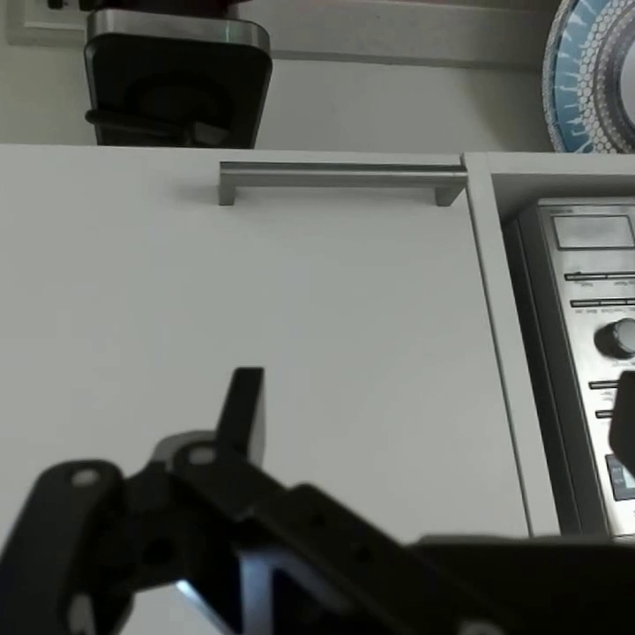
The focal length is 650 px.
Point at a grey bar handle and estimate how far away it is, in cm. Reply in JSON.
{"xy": [242, 173], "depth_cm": 44.0}
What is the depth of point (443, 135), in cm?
96.7
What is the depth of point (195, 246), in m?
0.449
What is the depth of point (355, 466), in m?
0.419
